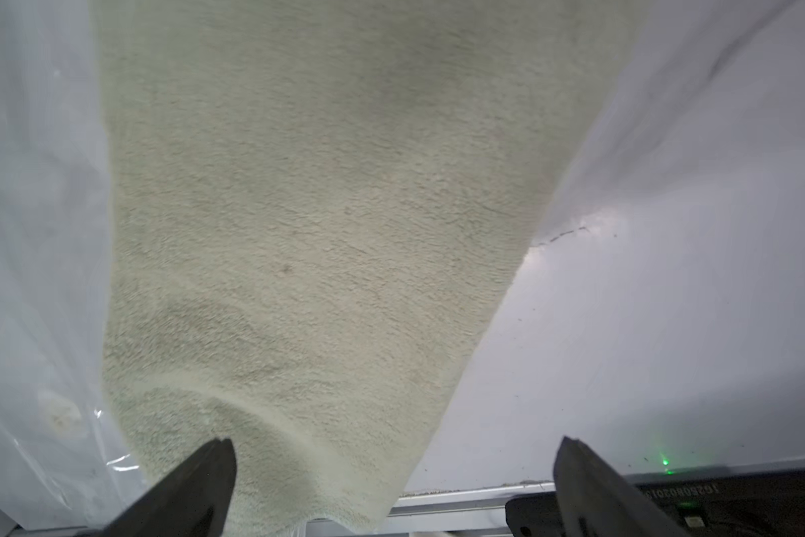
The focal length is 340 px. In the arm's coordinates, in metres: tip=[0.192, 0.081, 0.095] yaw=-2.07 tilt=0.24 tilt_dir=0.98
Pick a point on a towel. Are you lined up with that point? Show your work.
Towel: at (349, 115)
Spot straight below the gripper: (441, 299)
Gap right in the image ≈ -0.043 m
Gap up in the image ≈ 0.079 m
Image right, in the arm's axes = (cos(yaw), sin(yaw)) = (cos(-2.07), sin(-2.07)) = (-0.479, -0.878)
Image up, in the arm's axes = (-sin(yaw), cos(yaw)) = (0.878, -0.479)
Move = gap right · image right + gap up · image up = -0.043 · (-0.479, -0.878) + 0.079 · (0.878, -0.479) = (0.090, 0.000) m
Goal = tip + move = (0.192, 0.081) + (0.090, 0.000) = (0.282, 0.081) m
Distance to move = √(0.090² + 0.000²) = 0.090 m
Lined up (within 0.02 m)? 0.090 ≥ 0.02, so no
